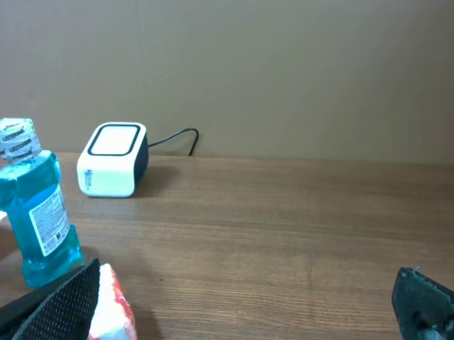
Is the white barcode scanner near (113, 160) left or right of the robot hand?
left
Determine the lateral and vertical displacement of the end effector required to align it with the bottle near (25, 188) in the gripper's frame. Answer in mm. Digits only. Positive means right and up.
(-200, -59)
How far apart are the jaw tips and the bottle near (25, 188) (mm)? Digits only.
269
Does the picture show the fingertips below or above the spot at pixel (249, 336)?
above
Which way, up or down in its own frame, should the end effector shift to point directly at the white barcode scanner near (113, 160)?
down
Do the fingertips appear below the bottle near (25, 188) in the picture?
yes
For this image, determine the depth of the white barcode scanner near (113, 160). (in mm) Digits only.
472
